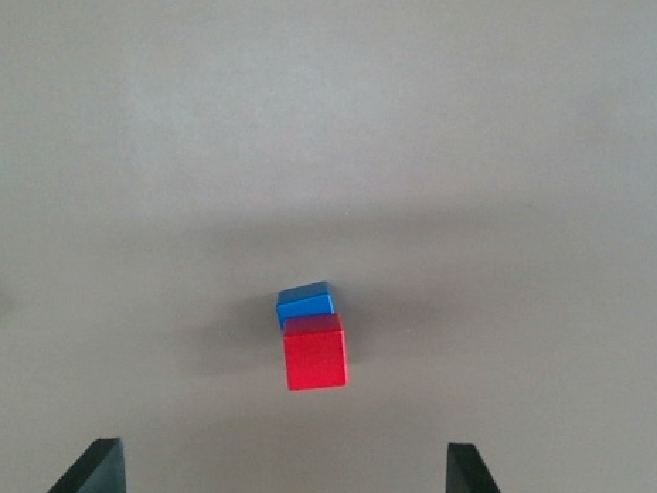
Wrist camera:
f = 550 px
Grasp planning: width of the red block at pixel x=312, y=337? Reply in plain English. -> Side to side, the width of the red block at pixel x=312, y=337 is about 4.8 centimeters.
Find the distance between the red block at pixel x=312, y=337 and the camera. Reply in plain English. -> Looking through the camera, the red block at pixel x=312, y=337 is about 44.2 centimeters away.
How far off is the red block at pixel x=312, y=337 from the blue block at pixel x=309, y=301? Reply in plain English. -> The vector from the blue block at pixel x=309, y=301 to the red block at pixel x=312, y=337 has a length of 5.3 centimeters.
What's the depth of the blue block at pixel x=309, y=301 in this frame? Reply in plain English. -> The distance between the lens and the blue block at pixel x=309, y=301 is 48.8 centimeters.
